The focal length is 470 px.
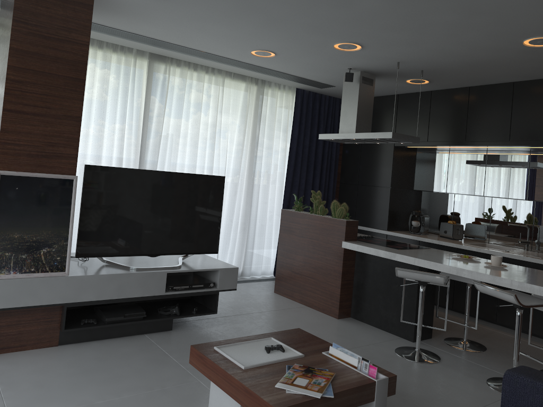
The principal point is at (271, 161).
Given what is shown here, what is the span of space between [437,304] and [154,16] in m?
3.48

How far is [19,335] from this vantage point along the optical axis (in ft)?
10.3

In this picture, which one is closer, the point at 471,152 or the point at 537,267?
the point at 537,267

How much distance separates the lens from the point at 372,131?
6.42m

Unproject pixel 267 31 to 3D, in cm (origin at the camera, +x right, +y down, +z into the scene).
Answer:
(-3, -111, 399)

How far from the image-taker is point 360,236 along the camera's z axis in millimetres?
5027

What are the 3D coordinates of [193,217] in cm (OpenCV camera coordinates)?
(-68, 49, 407)

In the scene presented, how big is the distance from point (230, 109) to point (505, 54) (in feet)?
10.2

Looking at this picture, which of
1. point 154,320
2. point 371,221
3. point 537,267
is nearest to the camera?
point 154,320

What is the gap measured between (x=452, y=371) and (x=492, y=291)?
74 cm

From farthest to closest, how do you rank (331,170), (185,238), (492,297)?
(331,170), (492,297), (185,238)

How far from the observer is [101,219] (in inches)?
142

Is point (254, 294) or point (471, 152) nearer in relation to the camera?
point (254, 294)

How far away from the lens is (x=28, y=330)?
3180 millimetres

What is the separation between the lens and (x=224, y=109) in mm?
5775

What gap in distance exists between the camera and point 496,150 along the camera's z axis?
17.9 feet

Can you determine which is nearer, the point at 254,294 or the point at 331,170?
the point at 254,294

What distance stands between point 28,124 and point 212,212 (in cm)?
168

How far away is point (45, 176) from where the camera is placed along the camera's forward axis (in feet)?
10.5

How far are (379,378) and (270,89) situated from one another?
4349mm

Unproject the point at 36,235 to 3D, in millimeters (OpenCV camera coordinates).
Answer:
(-1591, 496, 3168)

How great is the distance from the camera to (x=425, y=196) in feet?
21.1

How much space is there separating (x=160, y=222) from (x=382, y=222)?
328 centimetres
